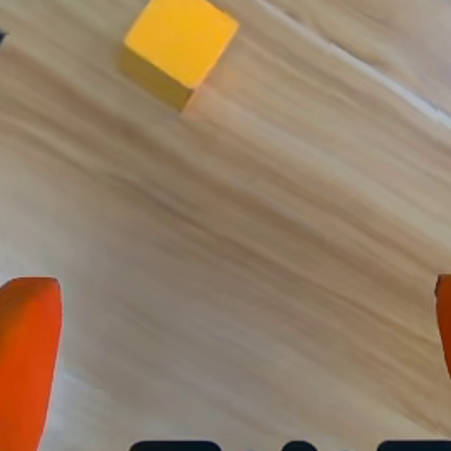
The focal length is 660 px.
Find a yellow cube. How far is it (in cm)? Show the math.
Pixel: (181, 32)
Edge pixels: (145, 85), (204, 0)
Apparent size = sqrt((204 - 145)^2 + (85 - 0)^2) = 103 px
Real size ≈ 4.8 cm
Depth = focal length * real size / apparent size = 660 * 4.8 / 103 = 30.8 cm
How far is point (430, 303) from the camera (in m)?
0.358
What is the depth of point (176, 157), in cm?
33.2
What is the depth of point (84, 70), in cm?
32.4
